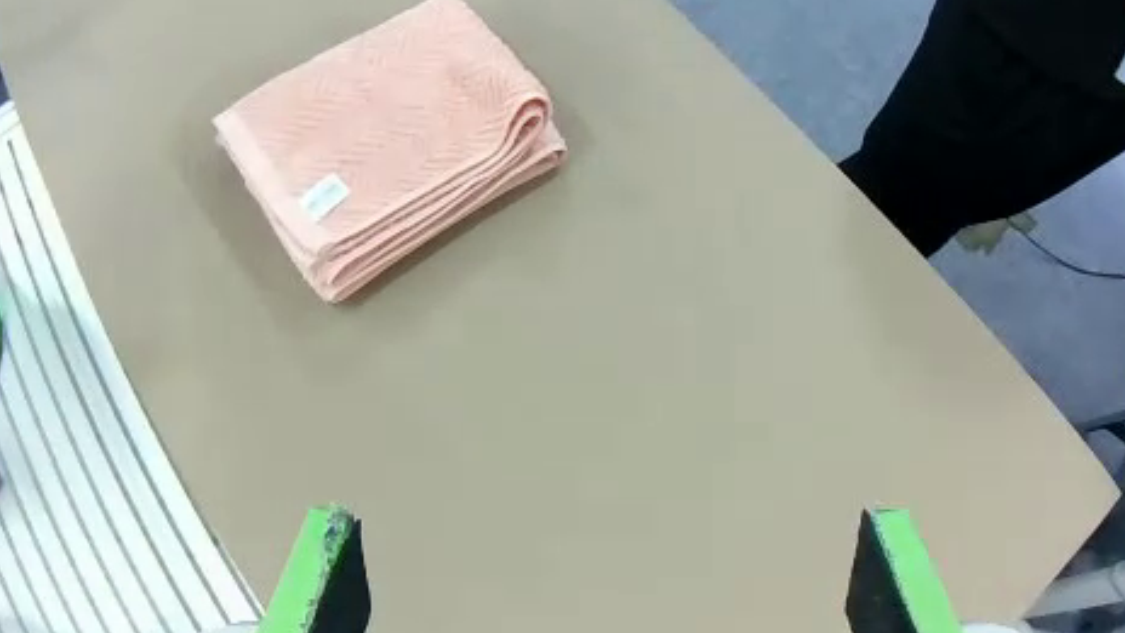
(1) What is the depth value of the towel (mm)? Use a full sentence.
Solution: The depth at the towel is 691 mm.
(2) With the gripper opened to 100 mm, will the towel fit between the fingers?
Solution: No.
